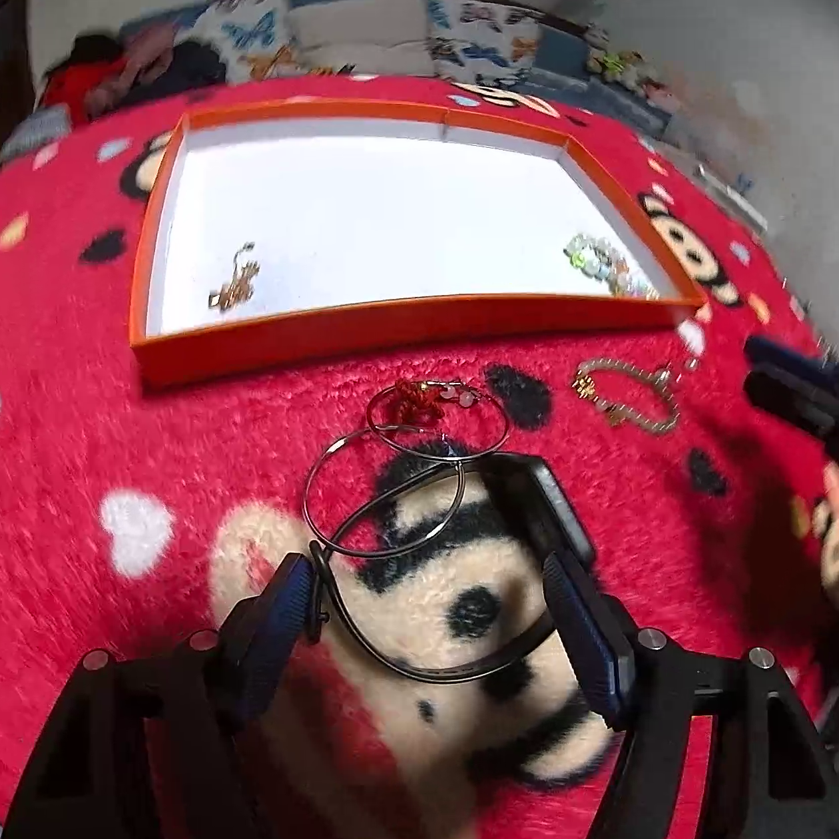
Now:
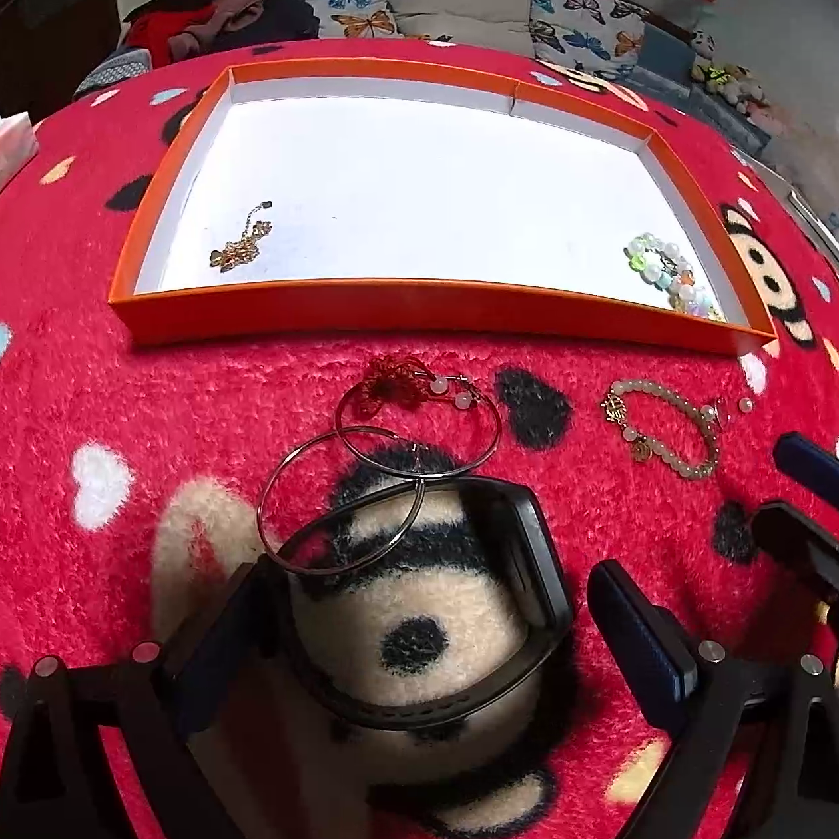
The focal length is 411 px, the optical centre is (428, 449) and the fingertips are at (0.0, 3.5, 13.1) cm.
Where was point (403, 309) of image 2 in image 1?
[397, 327]
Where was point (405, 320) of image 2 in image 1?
[401, 336]
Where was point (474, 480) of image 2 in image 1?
[499, 455]
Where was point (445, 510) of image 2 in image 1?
[473, 491]
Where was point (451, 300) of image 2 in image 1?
[435, 314]
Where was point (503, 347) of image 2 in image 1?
[485, 349]
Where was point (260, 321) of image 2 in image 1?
[273, 352]
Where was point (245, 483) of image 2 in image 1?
[291, 500]
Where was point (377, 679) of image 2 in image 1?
[449, 649]
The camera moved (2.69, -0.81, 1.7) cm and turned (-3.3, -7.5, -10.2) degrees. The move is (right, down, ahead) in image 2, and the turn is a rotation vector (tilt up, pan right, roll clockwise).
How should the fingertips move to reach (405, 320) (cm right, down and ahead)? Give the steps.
In image 1: (401, 336)
Lens distortion: small
Corrected for the turn = (401, 336) rotated by (3.3, 7.5, 10.2) degrees = (478, 312)
Disparity in x = 478 - 405 = 73 px
Pixels from centre = 478 - 428 = 50 px
Depth = (focal length × move right - pixels from centre × move ahead) / disparity = (411 × 2.69 - 50 × 1.7) / 73 = (1105.59 - 85) / 73 = 1020.59 / 73 = 14.0 cm
Right of the camera = (x - centre x) × depth / focal length = (405 - 428) × 14.0 / 411 = -0.8 cm
Down from the camera = (y - centre y) × depth / focal length = (320 - 449) × 14.0 / 411 = -4.4 cm
From the fingertips = (right, down, depth) - fingertips = (-0.8, -4.4, 14.0) - (0.0, 3.5, 13.1) = (-0.8, -7.9, 0.9) cm
Would closing now pinch that exact spot? no
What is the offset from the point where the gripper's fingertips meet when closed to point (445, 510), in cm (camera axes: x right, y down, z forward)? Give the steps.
In image 1: (473, 491)
Lens distortion: small
Corrected for the turn = (473, 491) rotated by (3.3, 7.5, 10.2) degrees = (522, 480)
Disparity in x = 522 - 445 = 77 px
Pixels from centre = 522 - 428 = 94 px
Depth = (focal length × move right - pixels from centre × move ahead) / disparity = (411 × 2.69 - 94 × 1.7) / 77 = (1105.59 - 159.8) / 77 = 945.79 / 77 = 12.3 cm
Right of the camera = (x - centre x) × depth / focal length = (445 - 428) × 12.3 / 411 = 0.5 cm
Down from the camera = (y - centre y) × depth / focal length = (510 - 449) × 12.3 / 411 = 1.8 cm
From the fingertips = (right, down, depth) - fingertips = (0.5, 1.8, 12.3) - (0.0, 3.5, 13.1) = (0.5, -1.7, -0.8) cm
Would closing now pinch that exact spot? maybe
